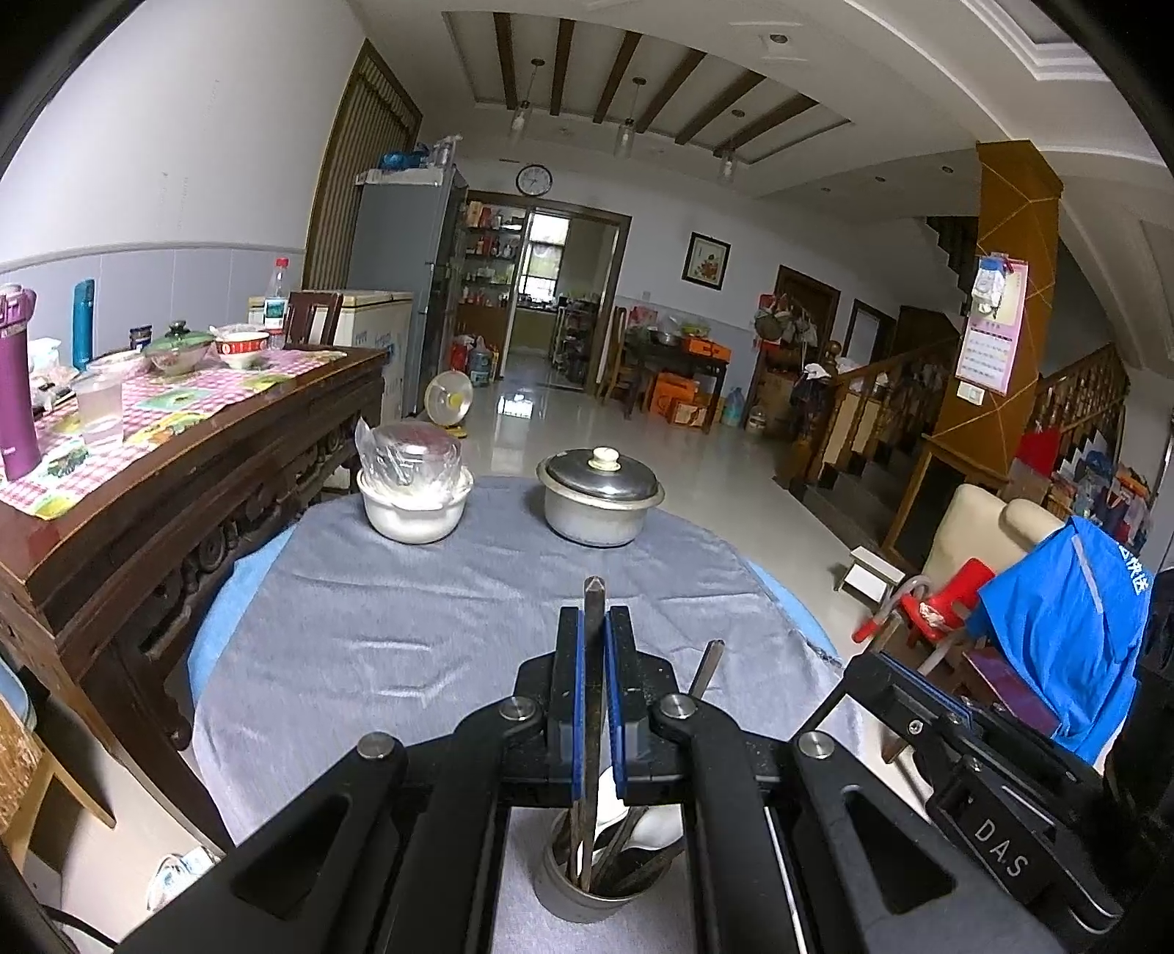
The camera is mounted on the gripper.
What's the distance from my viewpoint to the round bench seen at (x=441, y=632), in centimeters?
About 50.1 cm from the camera.
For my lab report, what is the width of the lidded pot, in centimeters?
20.3 cm wide.
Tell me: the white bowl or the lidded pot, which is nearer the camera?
The closer one is the white bowl.
